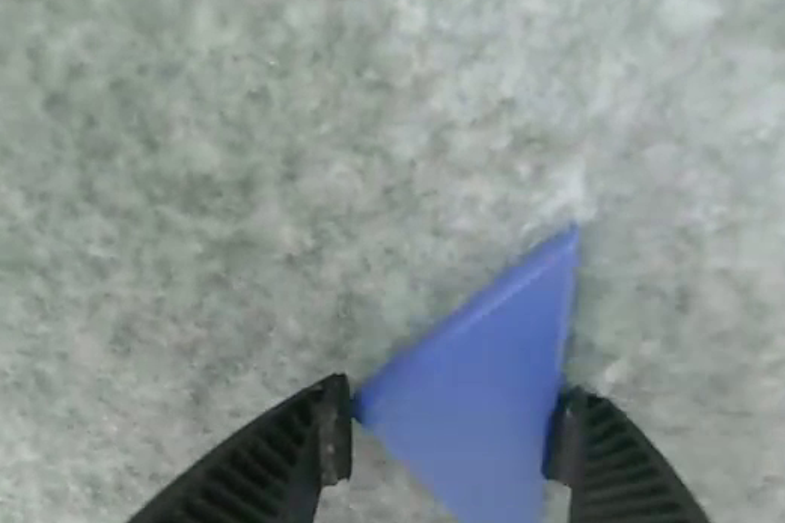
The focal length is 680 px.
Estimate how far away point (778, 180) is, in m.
0.103
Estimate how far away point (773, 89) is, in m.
0.098
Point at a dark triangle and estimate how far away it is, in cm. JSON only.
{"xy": [491, 367], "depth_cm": 11.2}
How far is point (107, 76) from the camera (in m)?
0.106
